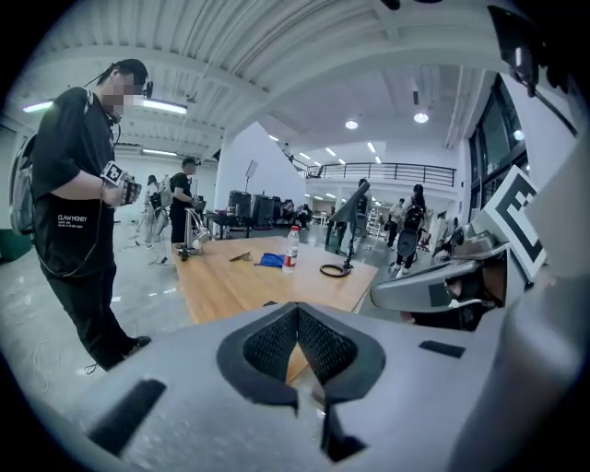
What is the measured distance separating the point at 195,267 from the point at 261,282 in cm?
32.2

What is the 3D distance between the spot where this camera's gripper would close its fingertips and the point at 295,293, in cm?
43.3

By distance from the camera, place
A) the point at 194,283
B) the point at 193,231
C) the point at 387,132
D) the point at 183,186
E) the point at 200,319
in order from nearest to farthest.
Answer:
the point at 200,319 → the point at 194,283 → the point at 193,231 → the point at 183,186 → the point at 387,132

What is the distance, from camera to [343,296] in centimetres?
52.0

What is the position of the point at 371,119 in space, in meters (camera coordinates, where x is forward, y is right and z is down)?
(3.778, 2.797, -4.185)

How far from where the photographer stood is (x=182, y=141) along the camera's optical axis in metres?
3.257

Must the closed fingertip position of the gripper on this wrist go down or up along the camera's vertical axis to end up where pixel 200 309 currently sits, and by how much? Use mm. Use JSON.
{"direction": "down", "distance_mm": 166}

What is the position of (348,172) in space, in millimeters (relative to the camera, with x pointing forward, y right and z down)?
(6091, 2553, -2970)

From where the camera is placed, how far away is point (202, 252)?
0.745 meters

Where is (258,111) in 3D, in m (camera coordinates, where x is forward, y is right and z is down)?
(1.907, -0.626, -2.159)

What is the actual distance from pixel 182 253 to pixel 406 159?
7.387 m

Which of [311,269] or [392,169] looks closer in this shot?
[311,269]

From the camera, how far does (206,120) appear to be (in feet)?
7.782

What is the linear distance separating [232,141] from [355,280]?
4.133 metres

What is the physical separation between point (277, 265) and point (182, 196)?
70.49 inches

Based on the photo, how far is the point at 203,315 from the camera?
316 mm

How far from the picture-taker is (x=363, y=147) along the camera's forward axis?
5.215 metres

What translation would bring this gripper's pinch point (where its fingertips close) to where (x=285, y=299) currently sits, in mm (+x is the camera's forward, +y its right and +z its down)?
(355, -41, 175)

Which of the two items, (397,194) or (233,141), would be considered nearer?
(233,141)

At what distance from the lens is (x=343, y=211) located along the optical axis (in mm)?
681

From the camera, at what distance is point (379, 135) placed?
4.463 metres

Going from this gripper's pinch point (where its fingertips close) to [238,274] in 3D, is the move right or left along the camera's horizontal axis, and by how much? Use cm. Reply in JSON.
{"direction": "left", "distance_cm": 25.7}

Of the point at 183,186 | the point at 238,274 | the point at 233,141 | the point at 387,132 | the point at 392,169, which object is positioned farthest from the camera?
the point at 392,169

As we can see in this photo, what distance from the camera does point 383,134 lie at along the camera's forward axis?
4.340m

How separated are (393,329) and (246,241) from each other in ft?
3.732

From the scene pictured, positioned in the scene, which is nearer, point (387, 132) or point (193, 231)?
point (193, 231)

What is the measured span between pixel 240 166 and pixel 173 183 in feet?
7.752
